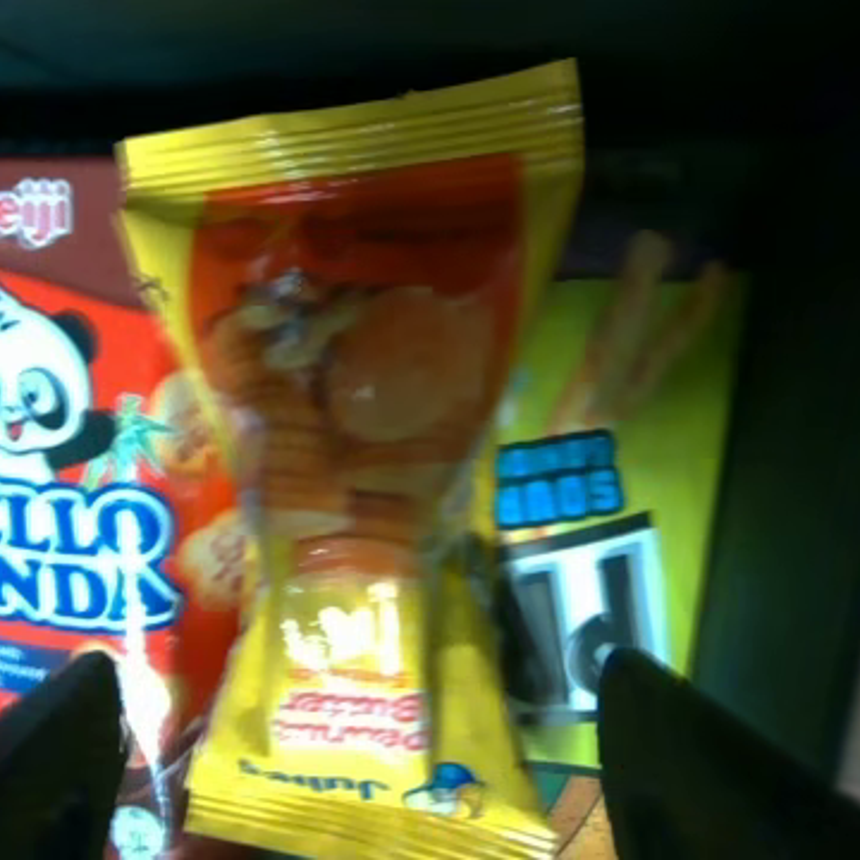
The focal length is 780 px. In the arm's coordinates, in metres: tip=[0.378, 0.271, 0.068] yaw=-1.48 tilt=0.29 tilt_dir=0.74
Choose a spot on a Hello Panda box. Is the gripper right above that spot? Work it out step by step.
Hello Panda box: pixel (65, 521)
Where the gripper would land: (368, 649)
Error right in the image ≈ -0.054 m
Error up in the image ≈ 0.010 m
Image right, in the arm's axes = (cos(yaw), sin(yaw)) = (cos(-1.48), sin(-1.48)) = (0.091, -0.996)
Image up, in the arm's axes = (-sin(yaw), cos(yaw)) = (0.996, 0.091)
Move = error right × image right + error up × image up = -0.054 × (0.091, -0.996) + 0.010 × (0.996, 0.091) = (0.005, 0.055) m
Target = tip + move = (0.378, 0.271) + (0.005, 0.055) = (0.383, 0.326) m
Length of the move = √(0.005² + 0.055²) = 0.055 m
Lined up (within 0.02 m)? 0.055 ≥ 0.02, so no
